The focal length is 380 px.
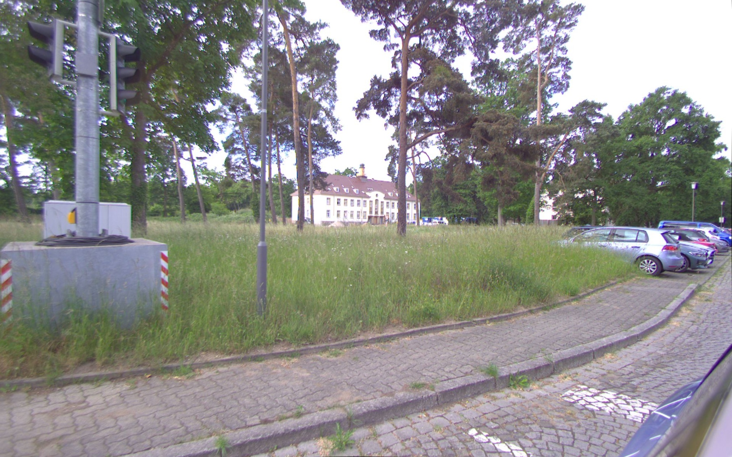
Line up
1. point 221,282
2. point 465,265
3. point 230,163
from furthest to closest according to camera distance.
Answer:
point 230,163 > point 465,265 > point 221,282

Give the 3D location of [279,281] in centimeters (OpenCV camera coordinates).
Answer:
(-133, 90, 619)

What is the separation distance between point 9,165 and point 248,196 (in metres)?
52.2

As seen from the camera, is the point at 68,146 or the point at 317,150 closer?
the point at 68,146

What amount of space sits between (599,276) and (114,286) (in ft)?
30.6

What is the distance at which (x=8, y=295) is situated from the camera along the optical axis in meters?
3.43

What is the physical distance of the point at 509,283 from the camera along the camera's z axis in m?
6.53

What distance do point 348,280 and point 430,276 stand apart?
1.45 metres

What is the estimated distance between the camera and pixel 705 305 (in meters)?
7.31

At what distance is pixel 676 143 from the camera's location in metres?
65.3

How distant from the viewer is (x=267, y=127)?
4440 millimetres

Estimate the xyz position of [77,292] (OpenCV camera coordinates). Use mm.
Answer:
(-2807, 653, 3742)

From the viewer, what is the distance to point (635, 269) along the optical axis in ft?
35.1

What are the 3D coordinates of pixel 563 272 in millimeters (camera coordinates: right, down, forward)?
(4180, 972, 7832)

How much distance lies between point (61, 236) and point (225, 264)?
7.91 feet

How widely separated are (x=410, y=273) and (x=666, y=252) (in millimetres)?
9638

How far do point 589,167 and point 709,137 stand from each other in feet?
106

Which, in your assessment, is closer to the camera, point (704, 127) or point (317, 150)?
point (317, 150)

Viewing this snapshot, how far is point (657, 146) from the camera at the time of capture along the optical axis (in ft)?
232

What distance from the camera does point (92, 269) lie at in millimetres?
3916

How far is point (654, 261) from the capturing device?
11334 millimetres

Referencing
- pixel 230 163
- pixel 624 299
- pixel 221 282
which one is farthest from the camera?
pixel 230 163

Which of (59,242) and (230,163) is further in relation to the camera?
(230,163)
